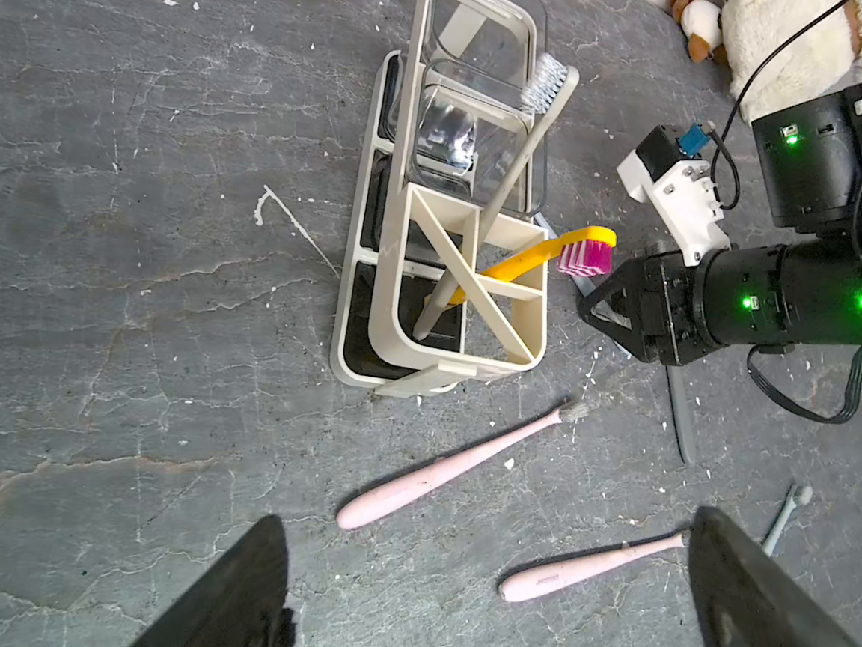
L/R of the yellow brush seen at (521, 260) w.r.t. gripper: right
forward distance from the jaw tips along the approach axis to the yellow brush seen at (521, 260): 152 millimeters
